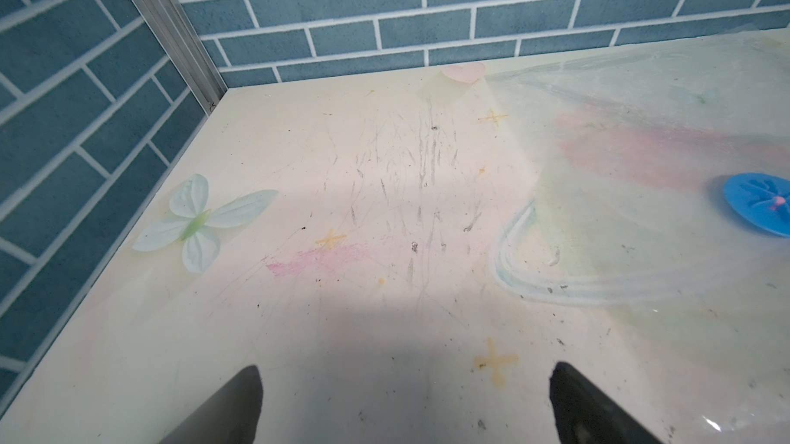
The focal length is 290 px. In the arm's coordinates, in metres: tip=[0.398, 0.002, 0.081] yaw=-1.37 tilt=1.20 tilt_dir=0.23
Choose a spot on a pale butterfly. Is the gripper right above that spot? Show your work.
Pale butterfly: at (187, 226)
Spot straight below the gripper: (416, 409)
Offset right in the image ≈ -0.188 m
Offset up in the image ≈ 0.123 m
Image right, in the arm's axes = (cos(yaw), sin(yaw)) = (cos(-1.37), sin(-1.37)) = (0.199, -0.980)
Image up, in the arm's axes = (-sin(yaw), cos(yaw)) = (0.980, 0.199)
Move = offset right · image right + offset up · image up = -0.188 · (0.199, -0.980) + 0.123 · (0.980, 0.199) = (0.083, 0.209) m
New position = tip + move = (0.398, 0.002) + (0.083, 0.209) = (0.481, 0.211) m
Distance to move = √(0.083² + 0.209²) = 0.225 m
Lined up (within 0.02 m)? 0.225 ≥ 0.02, so no
